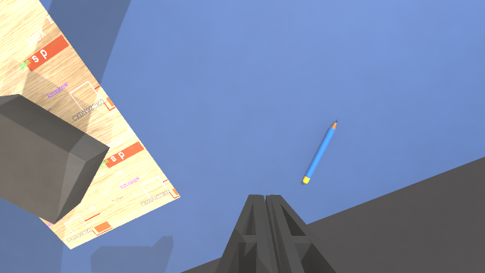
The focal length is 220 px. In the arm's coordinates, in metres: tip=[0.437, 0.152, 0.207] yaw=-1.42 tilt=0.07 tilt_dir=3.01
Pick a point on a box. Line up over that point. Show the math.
Box: pixel (44, 159)
Where the gripper would land: (252, 106)
Gap right in the picture ≈ -0.292 m
Gap up in the picture ≈ -0.070 m
Picture right, in the arm's axes = (cos(yaw), sin(yaw)) = (cos(-1.42), sin(-1.42)) = (0.150, -0.989)
Picture up, in the arm's axes = (-sin(yaw), cos(yaw)) = (0.989, 0.150)
Move = gap right × picture right + gap up × picture up = -0.292 × (0.150, -0.989) + (-0.070) × (0.989, 0.150) = (-0.113, 0.278) m
Goal = tip + move = (0.437, 0.152) + (-0.113, 0.278) = (0.324, 0.430) m
Distance to move = √((-0.113)² + 0.278²) = 0.300 m
Lined up before the move (within 0.02 m)? 0.300 ≥ 0.02, so no
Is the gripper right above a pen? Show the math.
Pen: pixel (320, 152)
Where the gripper would land: (252, 106)
Gap right in the picture ≈ 0.110 m
Gap up in the picture ≈ -0.070 m
Picture right, in the arm's axes = (cos(yaw), sin(yaw)) = (cos(-1.42), sin(-1.42)) = (0.150, -0.989)
Picture up, in the arm's axes = (-sin(yaw), cos(yaw)) = (0.989, 0.150)
Move = gap right × picture right + gap up × picture up = 0.110 × (0.150, -0.989) + (-0.070) × (0.989, 0.150) = (-0.053, -0.119) m
Goal = tip + move = (0.437, 0.152) + (-0.053, -0.119) = (0.384, 0.033) m
Distance to move = √((-0.053)² + (-0.119)²) = 0.130 m
Lined up (within 0.02 m)? 0.130 ≥ 0.02, so no
